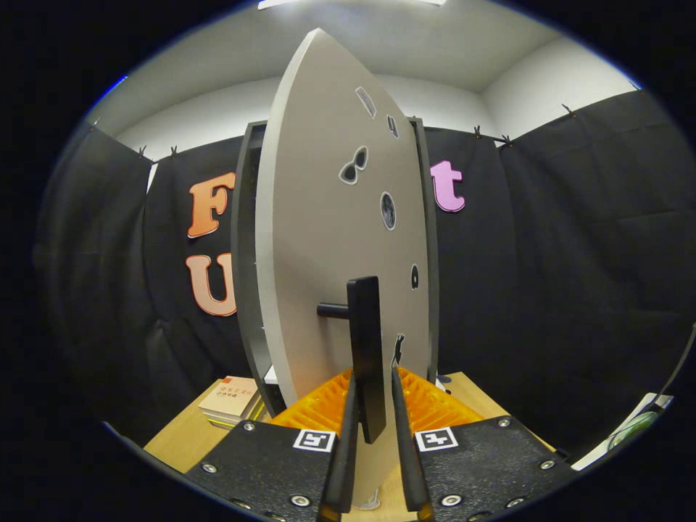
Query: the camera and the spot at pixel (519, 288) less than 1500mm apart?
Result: yes
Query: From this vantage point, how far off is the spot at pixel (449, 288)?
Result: approximately 38in
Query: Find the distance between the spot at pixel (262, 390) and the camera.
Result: approximately 15in
